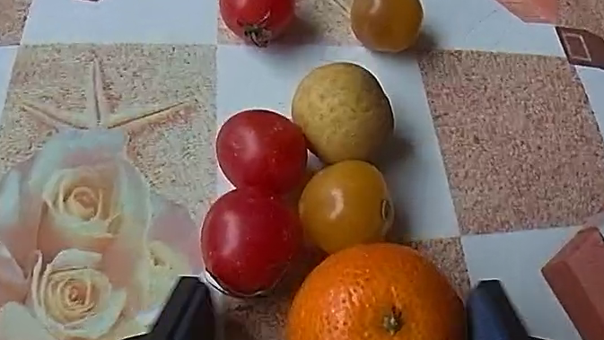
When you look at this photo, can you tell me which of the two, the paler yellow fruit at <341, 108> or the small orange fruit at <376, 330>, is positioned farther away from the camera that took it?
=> the paler yellow fruit
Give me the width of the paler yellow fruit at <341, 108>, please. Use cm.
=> about 2.3 centimetres
